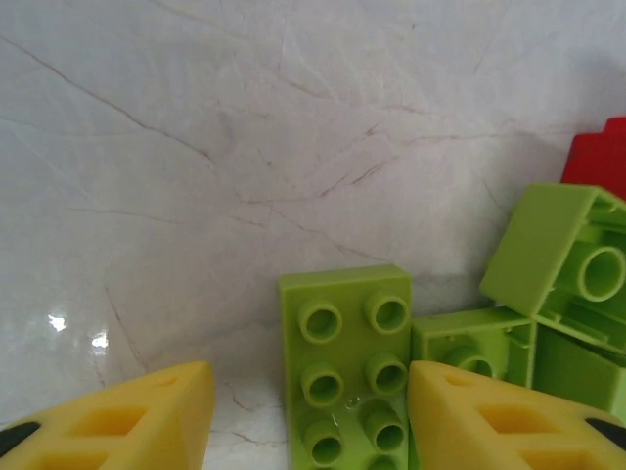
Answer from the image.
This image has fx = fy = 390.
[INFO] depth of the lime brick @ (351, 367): 9.2 cm
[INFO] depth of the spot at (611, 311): 9.1 cm
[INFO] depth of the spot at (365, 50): 8.9 cm
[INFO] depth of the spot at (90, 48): 7.7 cm
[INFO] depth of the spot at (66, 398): 8.9 cm
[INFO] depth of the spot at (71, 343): 8.7 cm
